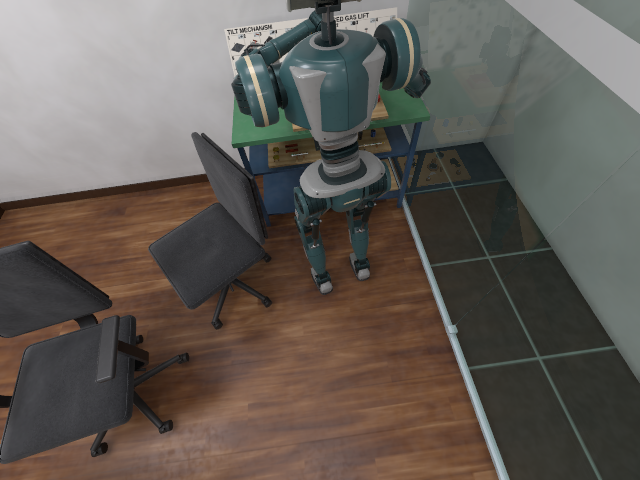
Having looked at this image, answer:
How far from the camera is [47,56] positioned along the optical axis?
5.086ft

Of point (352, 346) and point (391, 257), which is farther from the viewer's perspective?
point (391, 257)

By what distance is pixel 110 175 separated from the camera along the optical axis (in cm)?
223.5

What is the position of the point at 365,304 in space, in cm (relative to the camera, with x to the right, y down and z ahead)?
(26.7, 37.9, 174.3)

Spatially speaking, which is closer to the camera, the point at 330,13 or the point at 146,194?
the point at 330,13

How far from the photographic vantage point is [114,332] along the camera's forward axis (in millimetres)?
1064

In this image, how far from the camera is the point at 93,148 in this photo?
2.03m

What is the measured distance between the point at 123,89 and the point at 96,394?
63.52 inches

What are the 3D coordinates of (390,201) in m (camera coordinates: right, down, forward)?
(0.510, -0.278, 2.145)

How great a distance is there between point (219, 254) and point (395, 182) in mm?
1293

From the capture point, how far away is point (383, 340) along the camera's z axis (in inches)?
63.99

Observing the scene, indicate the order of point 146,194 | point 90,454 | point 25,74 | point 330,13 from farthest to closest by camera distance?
point 146,194 > point 25,74 > point 90,454 > point 330,13

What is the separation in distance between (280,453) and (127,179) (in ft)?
7.07

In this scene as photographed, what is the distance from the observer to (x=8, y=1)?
1.35 meters

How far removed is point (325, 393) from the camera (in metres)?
1.51

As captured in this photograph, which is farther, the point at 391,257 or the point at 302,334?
the point at 391,257

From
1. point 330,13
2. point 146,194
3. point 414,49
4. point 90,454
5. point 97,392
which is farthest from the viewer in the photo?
point 146,194

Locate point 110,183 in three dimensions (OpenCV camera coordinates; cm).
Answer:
(-162.3, -43.8, 229.8)

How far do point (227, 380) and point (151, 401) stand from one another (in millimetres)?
400

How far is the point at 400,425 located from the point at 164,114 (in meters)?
2.22

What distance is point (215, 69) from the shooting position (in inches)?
67.07

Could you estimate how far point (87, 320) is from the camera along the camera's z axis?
1.36 metres

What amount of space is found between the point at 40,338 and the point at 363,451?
6.416 ft
